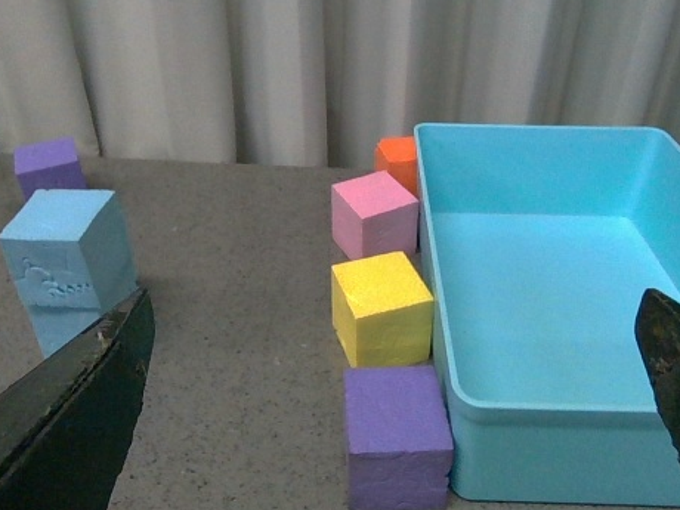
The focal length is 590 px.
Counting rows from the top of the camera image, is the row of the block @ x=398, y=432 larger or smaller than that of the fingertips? Larger
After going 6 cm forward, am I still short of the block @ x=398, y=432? Yes
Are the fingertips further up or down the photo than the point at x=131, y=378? Up
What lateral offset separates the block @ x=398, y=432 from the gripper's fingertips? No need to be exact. 3 cm to the right
